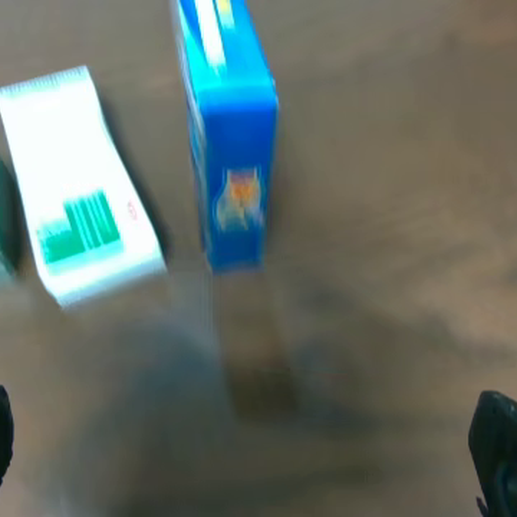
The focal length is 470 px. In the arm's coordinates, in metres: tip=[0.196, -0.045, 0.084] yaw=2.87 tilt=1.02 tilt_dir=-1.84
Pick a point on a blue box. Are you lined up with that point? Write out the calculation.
Blue box: pixel (230, 85)
Where the gripper would land if it went straight down: (239, 492)
Offset right in the picture: about -0.003 m
Offset up in the picture: about 0.101 m
Picture right, in the arm's axes = (cos(yaw), sin(yaw)) = (cos(2.87), sin(2.87)) = (-0.963, 0.268)
Picture up, in the arm's axes = (-sin(yaw), cos(yaw)) = (-0.268, -0.963)
Move = offset right * picture right + offset up * picture up = -0.003 * (-0.963, 0.268) + 0.101 * (-0.268, -0.963) = (-0.024, -0.098) m
New position = tip + move = (0.196, -0.045) + (-0.024, -0.098) = (0.172, -0.143) m
Distance to move = sqrt((-0.024)^2 + (-0.098)^2) = 0.101 m
Lined up (within 0.02 m)? 0.101 >= 0.02, so no
